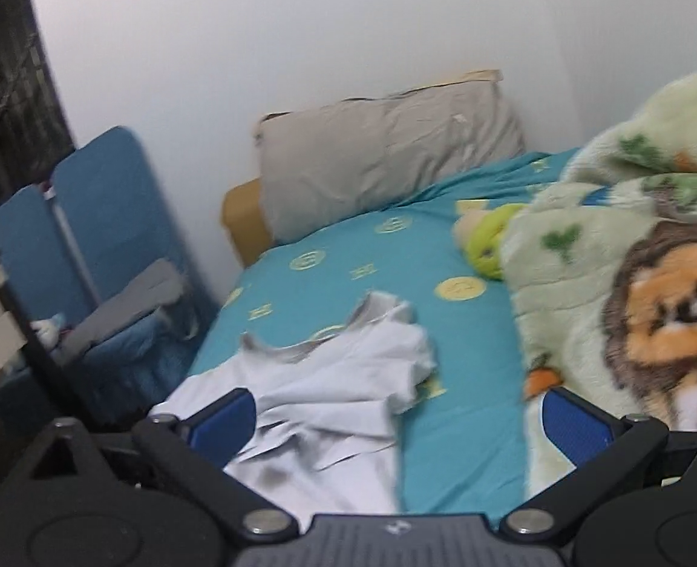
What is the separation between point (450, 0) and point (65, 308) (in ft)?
5.220

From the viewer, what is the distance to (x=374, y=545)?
0.052 metres

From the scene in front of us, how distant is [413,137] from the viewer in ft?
3.450

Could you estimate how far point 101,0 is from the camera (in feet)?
3.602

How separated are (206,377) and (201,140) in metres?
0.894

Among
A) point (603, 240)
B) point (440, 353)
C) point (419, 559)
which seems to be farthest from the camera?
point (440, 353)

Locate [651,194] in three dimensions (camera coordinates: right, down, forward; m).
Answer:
(0.249, -0.075, 0.309)

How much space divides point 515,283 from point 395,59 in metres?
0.989

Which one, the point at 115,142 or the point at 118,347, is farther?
the point at 115,142

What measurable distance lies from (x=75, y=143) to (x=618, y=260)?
1.574 m

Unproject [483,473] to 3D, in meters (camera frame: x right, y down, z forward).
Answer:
(0.108, 0.156, 0.335)

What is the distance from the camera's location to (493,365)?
1.504ft

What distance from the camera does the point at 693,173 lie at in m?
0.274

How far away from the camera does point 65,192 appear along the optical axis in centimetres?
127.2

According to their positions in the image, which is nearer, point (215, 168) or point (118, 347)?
point (118, 347)

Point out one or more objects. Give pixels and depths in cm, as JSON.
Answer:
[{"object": "teal bed sheet", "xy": [454, 394], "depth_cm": 44.1}]

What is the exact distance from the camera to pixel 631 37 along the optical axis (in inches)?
31.42

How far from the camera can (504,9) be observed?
3.675ft
